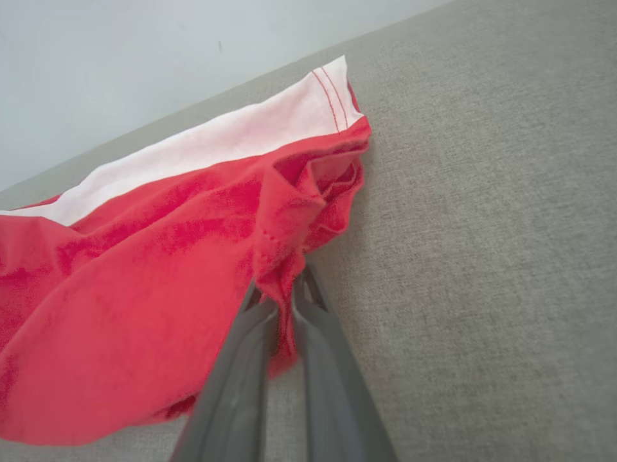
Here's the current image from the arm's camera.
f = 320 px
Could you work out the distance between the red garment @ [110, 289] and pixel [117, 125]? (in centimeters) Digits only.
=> 46
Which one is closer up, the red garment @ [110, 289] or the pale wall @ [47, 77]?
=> red garment
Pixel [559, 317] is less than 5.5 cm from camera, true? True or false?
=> False
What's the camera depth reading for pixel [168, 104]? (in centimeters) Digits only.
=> 49
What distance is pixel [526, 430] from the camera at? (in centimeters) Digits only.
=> 9
